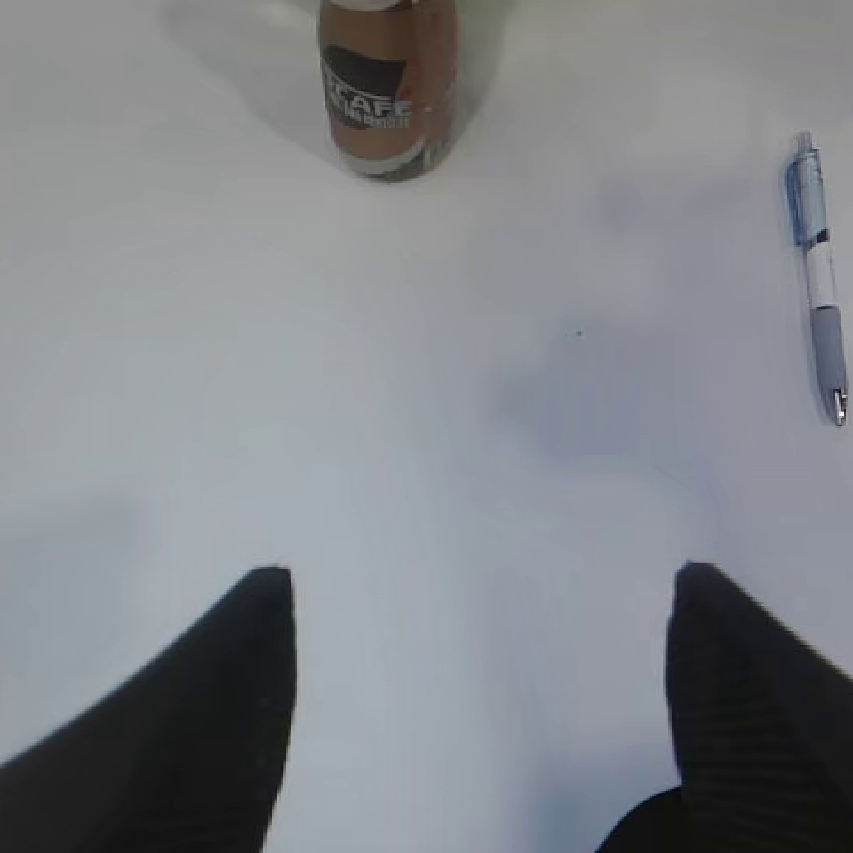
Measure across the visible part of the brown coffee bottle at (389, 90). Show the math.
Real size ~ 5.3 cm
Endpoints: (326, 90), (454, 90)
Size in the image = 454 - 326 = 128 px
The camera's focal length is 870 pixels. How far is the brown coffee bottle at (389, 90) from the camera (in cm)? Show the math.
Distance = focal length * real size / size in the image = 870 * 5.3 / 128 = 36.0 cm
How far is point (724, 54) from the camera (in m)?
0.452
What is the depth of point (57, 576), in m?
0.354
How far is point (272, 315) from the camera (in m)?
0.392
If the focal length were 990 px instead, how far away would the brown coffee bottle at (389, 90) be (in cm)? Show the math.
Distance = focal length * real size / size in the image = 990 * 5.3 / 128 = 41.0 cm
